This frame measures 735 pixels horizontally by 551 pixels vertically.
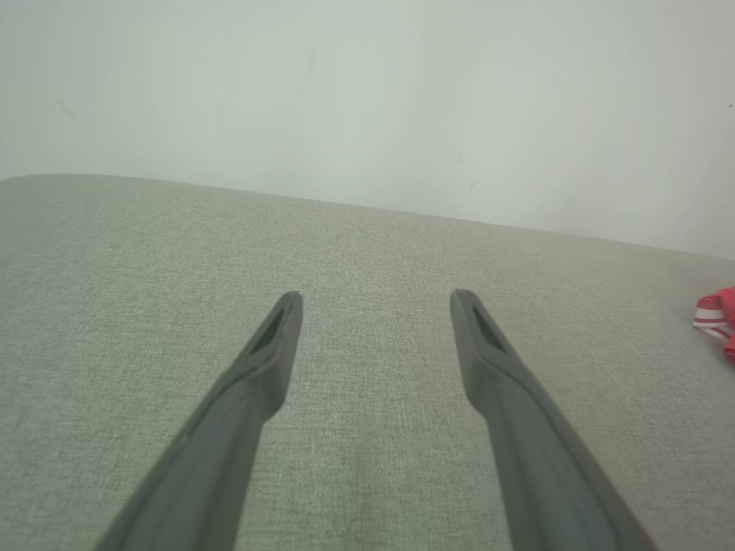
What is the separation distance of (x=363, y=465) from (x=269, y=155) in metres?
0.484

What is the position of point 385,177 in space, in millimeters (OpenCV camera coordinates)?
(28, -150, 577)

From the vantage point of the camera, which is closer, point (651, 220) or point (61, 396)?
point (61, 396)

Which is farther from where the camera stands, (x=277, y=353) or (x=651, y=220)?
(x=651, y=220)

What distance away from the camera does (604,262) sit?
15.27 inches

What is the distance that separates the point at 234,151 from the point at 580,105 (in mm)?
509

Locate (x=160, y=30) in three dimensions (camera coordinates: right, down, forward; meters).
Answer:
(-0.256, -0.303, 0.460)

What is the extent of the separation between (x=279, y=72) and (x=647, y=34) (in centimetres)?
50.4

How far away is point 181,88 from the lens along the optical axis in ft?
1.623

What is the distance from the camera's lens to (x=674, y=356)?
264 mm

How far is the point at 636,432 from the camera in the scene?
0.202m

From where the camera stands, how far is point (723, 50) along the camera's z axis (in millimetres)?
510

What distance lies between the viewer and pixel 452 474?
168 mm

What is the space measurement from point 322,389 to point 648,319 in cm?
28.0

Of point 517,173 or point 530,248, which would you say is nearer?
point 530,248

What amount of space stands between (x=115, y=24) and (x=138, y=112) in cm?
10.3

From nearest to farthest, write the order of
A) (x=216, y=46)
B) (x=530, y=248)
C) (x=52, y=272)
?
1. (x=52, y=272)
2. (x=530, y=248)
3. (x=216, y=46)

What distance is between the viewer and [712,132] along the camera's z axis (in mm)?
572

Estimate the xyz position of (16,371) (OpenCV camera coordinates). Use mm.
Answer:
(-174, 47, 176)

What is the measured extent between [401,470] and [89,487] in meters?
0.130

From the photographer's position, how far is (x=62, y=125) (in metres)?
0.505

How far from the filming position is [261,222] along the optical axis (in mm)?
338

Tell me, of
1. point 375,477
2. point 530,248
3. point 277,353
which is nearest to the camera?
point 277,353
